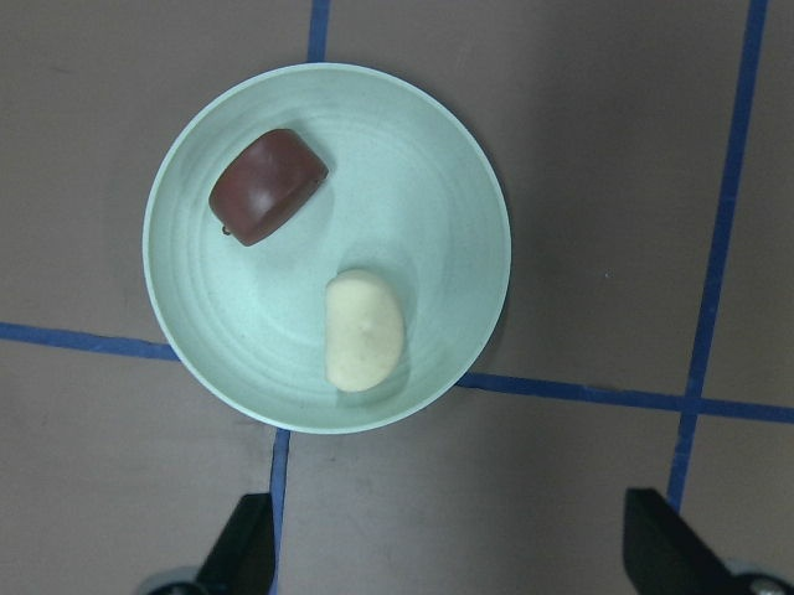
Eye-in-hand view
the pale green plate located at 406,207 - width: 7.8in.
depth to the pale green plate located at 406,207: 12.9in.
